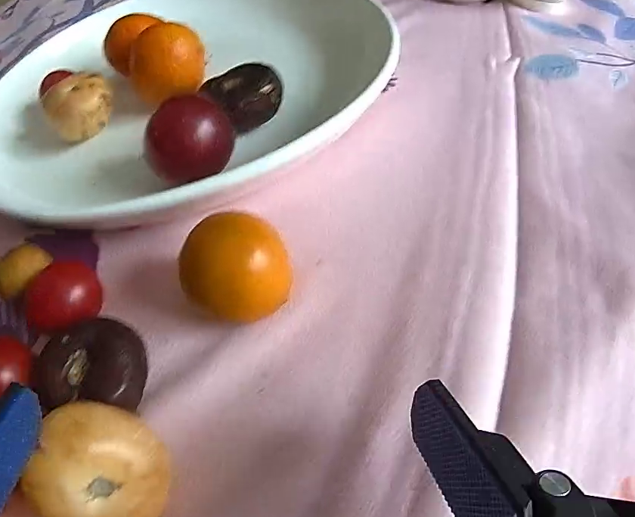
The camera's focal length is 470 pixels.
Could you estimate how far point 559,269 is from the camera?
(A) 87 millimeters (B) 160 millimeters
B
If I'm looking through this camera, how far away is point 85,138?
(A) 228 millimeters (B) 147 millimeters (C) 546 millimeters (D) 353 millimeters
A
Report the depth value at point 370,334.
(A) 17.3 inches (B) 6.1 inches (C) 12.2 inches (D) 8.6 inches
B
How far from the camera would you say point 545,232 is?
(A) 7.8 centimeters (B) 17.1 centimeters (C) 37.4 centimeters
B
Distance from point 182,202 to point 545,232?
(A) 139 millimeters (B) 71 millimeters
A
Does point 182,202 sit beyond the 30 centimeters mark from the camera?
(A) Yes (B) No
B
